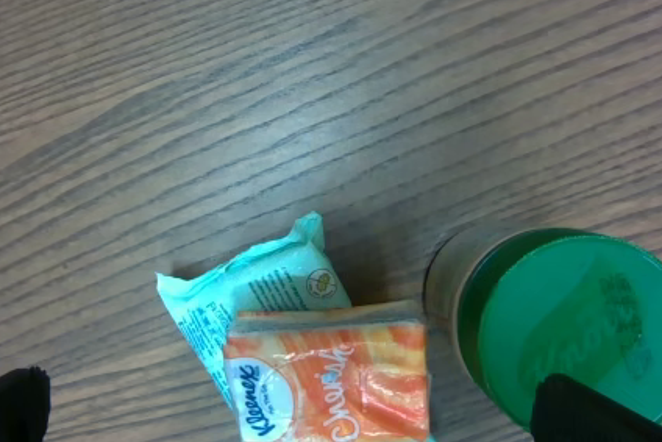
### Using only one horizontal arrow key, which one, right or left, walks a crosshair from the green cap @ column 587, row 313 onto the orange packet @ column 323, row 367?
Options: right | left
left

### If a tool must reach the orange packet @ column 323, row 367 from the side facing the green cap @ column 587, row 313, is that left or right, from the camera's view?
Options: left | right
right

